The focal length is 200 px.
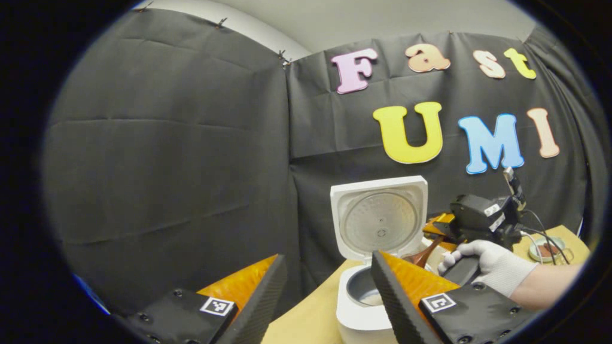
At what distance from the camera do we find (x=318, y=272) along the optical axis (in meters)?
1.127

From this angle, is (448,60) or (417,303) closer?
(417,303)

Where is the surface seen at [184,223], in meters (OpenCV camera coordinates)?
(-0.468, 0.218, 0.598)

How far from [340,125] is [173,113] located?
2.781 ft

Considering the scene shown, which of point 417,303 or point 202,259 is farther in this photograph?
point 202,259

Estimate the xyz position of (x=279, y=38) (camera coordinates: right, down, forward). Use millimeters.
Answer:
(-439, -2136, 2066)

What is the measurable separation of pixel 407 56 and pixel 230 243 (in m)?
1.482

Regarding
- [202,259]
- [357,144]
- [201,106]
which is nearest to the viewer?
[202,259]

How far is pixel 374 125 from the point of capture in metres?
0.938

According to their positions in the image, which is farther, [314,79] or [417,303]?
[314,79]

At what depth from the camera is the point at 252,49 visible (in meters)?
0.962

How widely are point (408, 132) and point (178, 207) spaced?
43.16 inches

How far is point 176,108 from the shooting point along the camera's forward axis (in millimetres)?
600

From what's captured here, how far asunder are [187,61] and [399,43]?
4.001 feet

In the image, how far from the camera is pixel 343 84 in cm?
104.1

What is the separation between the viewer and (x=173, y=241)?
53.7cm

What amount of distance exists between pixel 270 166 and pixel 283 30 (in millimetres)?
2599

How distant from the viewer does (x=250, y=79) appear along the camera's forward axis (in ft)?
3.132

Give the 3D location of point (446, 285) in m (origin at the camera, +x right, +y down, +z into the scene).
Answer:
(0.080, 0.078, 0.070)

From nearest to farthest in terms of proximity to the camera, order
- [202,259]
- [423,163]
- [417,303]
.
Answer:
[417,303], [202,259], [423,163]

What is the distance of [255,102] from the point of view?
0.980 meters

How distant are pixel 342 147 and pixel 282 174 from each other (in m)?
0.386

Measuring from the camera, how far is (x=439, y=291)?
0.219 feet
